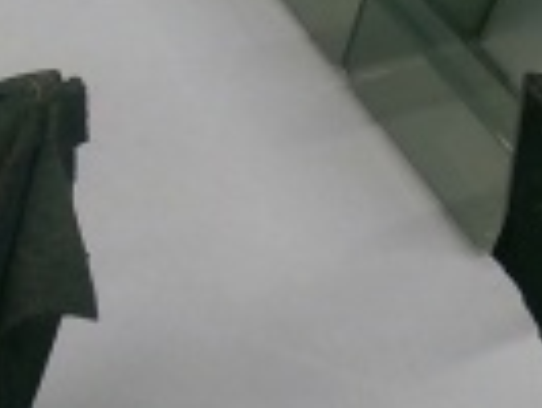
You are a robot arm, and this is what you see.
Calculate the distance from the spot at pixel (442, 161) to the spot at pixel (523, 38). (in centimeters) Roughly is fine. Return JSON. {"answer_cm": 5}
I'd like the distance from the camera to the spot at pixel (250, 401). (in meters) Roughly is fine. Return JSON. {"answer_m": 0.17}
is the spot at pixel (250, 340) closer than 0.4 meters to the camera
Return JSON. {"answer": true}
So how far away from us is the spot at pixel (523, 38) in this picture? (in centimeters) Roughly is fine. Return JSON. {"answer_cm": 23}
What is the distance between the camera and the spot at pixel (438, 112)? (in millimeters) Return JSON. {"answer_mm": 204}
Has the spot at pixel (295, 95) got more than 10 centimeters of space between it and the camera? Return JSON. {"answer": true}
